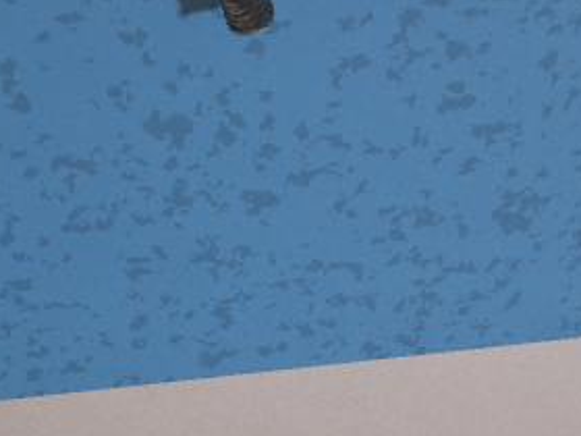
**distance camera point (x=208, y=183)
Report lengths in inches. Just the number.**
12.0

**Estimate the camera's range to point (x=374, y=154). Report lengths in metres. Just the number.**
0.313

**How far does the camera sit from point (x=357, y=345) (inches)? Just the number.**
15.0

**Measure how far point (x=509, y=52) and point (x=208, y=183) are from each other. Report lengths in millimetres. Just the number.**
106

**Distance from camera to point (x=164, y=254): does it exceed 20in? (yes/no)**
No

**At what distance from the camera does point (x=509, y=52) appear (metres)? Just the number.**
0.297

